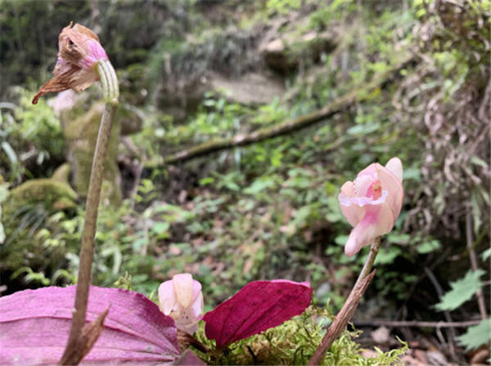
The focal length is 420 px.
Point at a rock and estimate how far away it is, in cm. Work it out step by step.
Position in the image: (249, 88)
Endpoints: (211, 85), (284, 91)
Apparent span = √((284 - 211)² + (91 - 85)²) = 73 px
Real span ≈ 39.4 cm
Depth = focal length × real span / apparent span = 420 × 39.4 / 73 = 226.7 cm
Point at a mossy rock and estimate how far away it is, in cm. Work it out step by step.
Position in the image: (85, 153)
Endpoints: (81, 115), (111, 204)
Apparent span = √((111 - 81)² + (204 - 115)²) = 94 px
Real span ≈ 30.4 cm
Depth = focal length × real span / apparent span = 420 × 30.4 / 94 = 135.8 cm
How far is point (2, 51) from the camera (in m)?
2.31
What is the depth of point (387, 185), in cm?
41.1
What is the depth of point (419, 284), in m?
1.04
